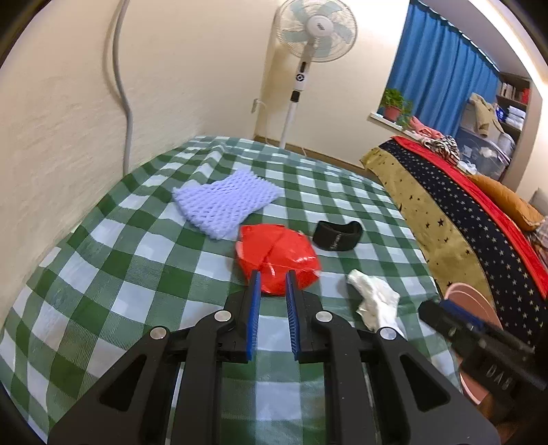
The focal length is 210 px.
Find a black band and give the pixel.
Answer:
(337, 234)

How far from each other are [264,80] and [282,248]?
1.28 m

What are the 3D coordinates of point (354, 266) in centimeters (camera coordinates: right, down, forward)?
(9.6, 5.1, 23.5)

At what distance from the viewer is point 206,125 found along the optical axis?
0.52 meters

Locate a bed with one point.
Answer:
(462, 205)

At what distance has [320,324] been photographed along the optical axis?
0.232ft

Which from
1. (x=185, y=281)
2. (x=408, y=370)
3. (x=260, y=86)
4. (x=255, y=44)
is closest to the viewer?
(x=408, y=370)

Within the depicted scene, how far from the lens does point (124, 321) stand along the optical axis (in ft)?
0.39

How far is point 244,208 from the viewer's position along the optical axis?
25.8 centimetres

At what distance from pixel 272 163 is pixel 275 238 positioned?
0.822 ft

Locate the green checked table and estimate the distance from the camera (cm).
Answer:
(103,274), 13.6 cm

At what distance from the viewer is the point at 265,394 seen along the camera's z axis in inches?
4.38

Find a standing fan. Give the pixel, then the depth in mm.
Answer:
(317, 51), 846 mm

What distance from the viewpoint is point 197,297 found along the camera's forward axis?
15.7 cm

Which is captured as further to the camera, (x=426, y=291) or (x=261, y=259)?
(x=426, y=291)

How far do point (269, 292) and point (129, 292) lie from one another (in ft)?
0.40

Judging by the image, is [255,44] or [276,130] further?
[276,130]

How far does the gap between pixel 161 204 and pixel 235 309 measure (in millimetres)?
193

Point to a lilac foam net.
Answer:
(226,202)

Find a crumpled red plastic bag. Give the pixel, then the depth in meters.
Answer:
(277,257), 0.185 meters

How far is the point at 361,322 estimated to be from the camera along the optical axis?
0.18 meters

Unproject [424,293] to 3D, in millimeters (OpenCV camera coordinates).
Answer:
(198, 92, 213)

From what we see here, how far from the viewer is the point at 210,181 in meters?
0.30
